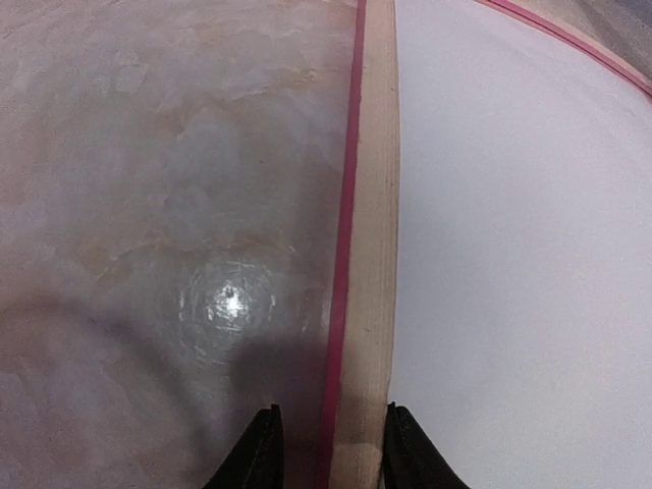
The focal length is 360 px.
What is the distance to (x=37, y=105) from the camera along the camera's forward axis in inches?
4.40

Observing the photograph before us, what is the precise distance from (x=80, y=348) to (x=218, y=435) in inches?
2.01

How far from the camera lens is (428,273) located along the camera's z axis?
4.73 inches

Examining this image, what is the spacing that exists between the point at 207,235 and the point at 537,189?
0.138 meters

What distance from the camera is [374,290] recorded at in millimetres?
107

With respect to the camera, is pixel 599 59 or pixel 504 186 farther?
pixel 599 59

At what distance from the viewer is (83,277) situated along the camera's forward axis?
9.8cm

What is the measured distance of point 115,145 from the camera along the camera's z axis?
0.113 m

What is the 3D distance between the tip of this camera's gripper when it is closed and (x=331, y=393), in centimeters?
0.9

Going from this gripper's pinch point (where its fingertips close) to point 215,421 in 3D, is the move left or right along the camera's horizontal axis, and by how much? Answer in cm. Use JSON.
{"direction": "left", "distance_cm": 3.4}

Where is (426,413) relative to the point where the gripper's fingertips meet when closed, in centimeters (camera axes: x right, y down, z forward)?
(3.1, 0.4, 1.2)

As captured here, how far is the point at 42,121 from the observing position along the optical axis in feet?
0.362

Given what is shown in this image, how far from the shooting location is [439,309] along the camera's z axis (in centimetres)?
11.7

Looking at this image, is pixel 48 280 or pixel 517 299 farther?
pixel 517 299

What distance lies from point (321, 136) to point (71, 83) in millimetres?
113

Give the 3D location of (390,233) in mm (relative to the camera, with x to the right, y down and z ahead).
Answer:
(20, -4, 114)

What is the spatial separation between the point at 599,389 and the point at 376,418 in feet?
0.377

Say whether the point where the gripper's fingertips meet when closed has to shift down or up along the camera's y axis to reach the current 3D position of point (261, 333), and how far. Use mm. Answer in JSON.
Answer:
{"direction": "up", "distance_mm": 24}

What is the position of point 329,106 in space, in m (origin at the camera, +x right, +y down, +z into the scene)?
(0.001, -0.054, 0.133)

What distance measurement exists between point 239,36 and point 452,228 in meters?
0.122

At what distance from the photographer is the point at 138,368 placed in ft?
0.307

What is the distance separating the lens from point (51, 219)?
0.331ft

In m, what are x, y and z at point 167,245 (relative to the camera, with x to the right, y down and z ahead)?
(-0.050, 0.000, 0.106)

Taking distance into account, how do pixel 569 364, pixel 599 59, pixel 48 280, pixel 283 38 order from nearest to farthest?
1. pixel 48 280
2. pixel 569 364
3. pixel 283 38
4. pixel 599 59

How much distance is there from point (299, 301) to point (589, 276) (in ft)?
0.433

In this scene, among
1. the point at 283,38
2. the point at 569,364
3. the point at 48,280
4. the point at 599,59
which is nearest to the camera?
the point at 48,280

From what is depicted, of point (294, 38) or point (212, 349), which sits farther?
point (294, 38)
